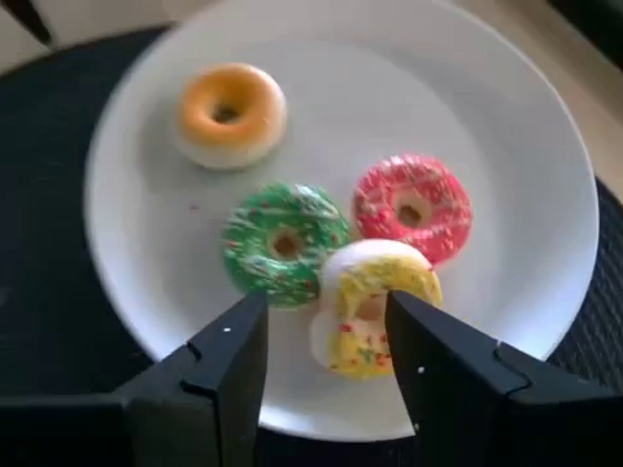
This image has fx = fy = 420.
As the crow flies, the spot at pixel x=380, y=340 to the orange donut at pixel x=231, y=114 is 113 mm.
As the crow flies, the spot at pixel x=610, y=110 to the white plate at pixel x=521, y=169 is 77 mm.
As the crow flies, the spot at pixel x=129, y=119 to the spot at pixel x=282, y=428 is 139 mm.
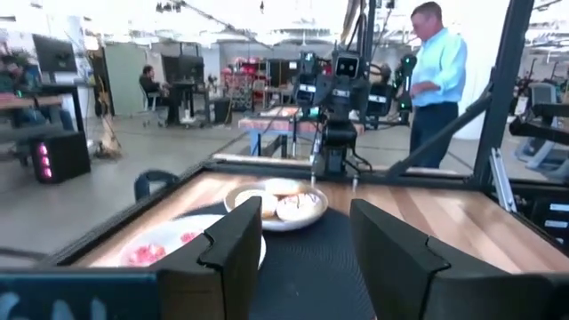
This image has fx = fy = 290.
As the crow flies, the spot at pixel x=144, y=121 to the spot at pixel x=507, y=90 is 5681 mm.
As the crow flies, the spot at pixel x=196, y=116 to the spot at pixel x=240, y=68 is 1154 mm.
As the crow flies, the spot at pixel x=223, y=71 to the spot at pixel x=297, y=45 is 1315 mm.
